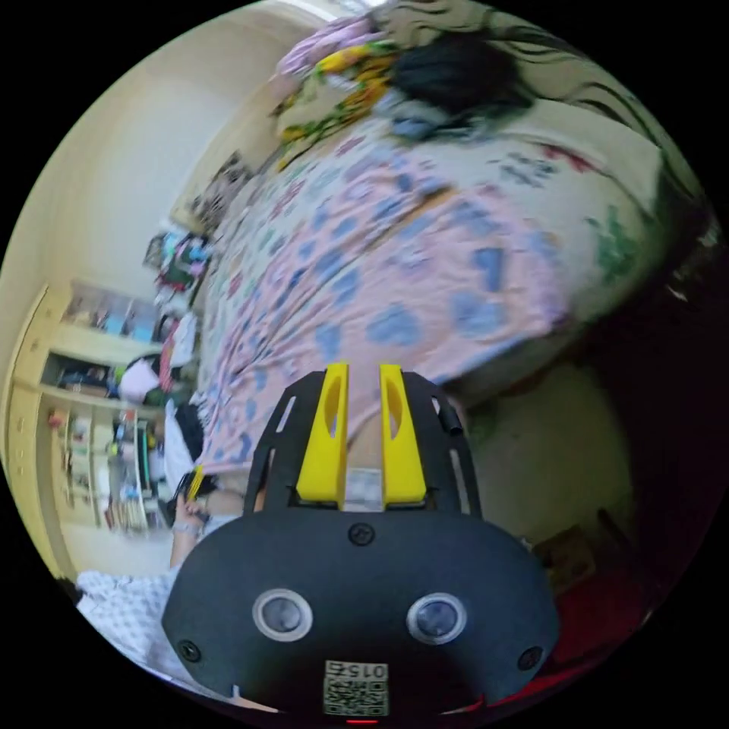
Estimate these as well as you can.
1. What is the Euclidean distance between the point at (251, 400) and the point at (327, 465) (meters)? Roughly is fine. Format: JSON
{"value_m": 0.44}
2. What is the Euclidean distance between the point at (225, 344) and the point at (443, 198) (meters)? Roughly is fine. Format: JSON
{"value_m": 0.70}
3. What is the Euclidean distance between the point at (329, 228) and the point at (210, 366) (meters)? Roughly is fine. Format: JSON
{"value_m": 0.67}
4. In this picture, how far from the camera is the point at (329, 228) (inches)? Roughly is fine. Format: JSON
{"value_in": 14}
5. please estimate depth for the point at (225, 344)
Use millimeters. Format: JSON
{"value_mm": 607}
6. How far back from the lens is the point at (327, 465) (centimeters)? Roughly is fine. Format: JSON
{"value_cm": 7}
